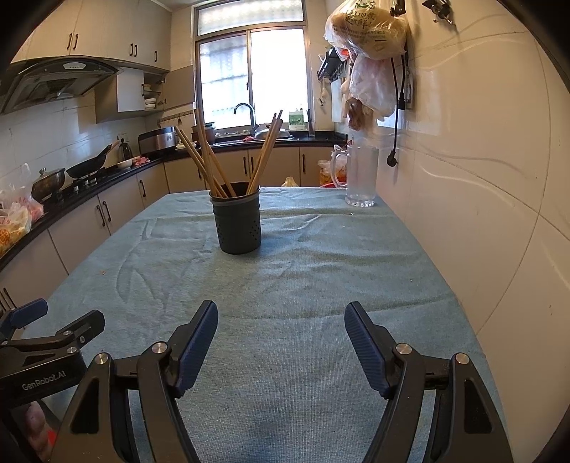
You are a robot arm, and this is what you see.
The distance between the lens and pixel column 313, row 281 is 29.5 centimeters.
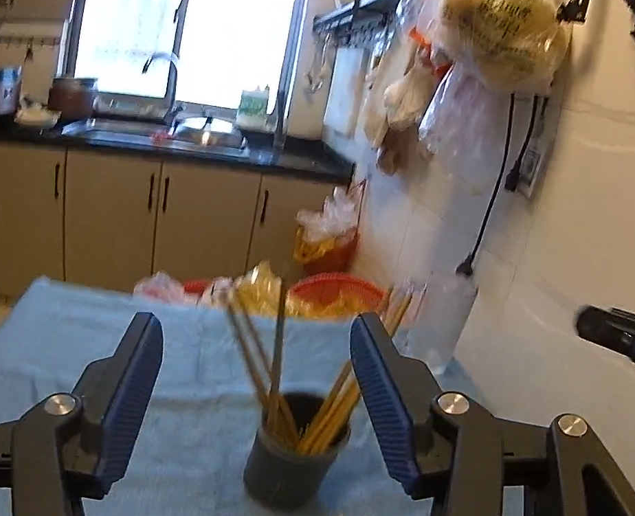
The distance between the lens and pixel column 506, row 444 is 8.0 centimeters.
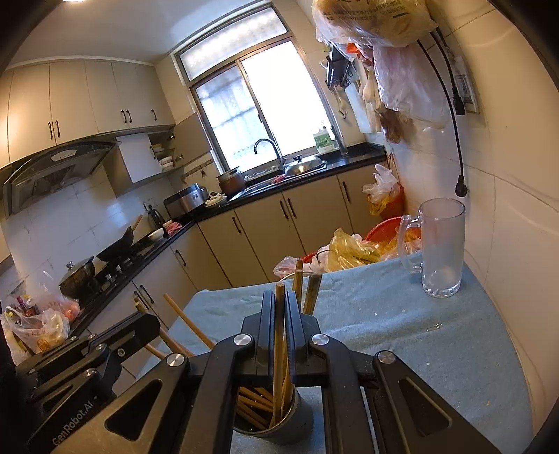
The distance between the lens and pixel column 203, row 131 is 178.7 centimeters.
